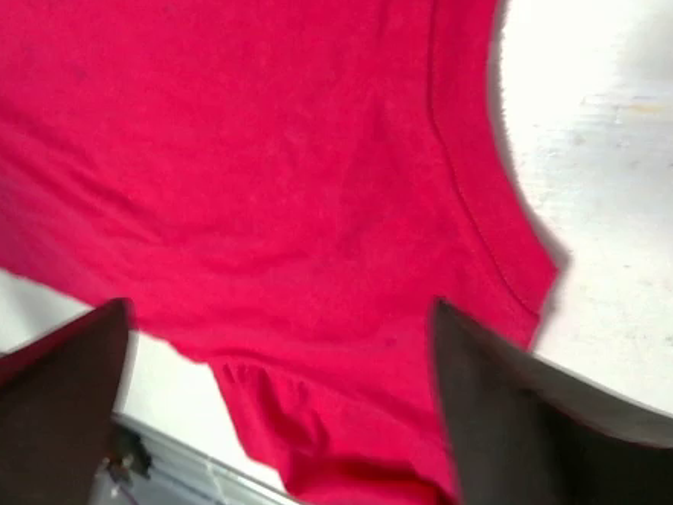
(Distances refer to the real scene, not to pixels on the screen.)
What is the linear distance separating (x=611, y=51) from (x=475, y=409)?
0.126 metres

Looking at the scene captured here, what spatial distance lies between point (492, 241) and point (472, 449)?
139mm

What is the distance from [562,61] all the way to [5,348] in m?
0.696

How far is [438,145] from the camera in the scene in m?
0.228

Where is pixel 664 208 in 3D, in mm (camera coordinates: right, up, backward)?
(106, 14, -200)

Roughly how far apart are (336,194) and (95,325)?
0.162m

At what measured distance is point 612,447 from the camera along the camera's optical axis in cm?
6.4

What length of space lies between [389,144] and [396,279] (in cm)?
6.9

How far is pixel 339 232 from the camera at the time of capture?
0.282 metres

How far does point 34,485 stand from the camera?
0.093 m

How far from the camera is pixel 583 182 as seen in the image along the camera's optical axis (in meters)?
0.209

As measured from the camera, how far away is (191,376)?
454 millimetres

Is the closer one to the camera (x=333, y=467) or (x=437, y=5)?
(x=437, y=5)

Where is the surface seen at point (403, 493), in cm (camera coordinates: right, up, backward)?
(3.9, -14.1, -35.6)

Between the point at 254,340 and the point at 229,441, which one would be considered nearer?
the point at 254,340

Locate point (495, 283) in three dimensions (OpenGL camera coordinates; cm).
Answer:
(6.4, -1.2, -25.0)

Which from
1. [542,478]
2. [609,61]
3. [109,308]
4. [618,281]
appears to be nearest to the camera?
[542,478]

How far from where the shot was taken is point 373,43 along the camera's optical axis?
0.218 meters

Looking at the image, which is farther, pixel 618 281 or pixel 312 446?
pixel 312 446

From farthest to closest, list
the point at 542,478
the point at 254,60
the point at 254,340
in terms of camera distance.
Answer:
1. the point at 254,340
2. the point at 254,60
3. the point at 542,478

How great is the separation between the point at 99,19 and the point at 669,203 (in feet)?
0.853

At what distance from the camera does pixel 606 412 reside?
83mm

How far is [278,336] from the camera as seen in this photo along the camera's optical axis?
358 millimetres
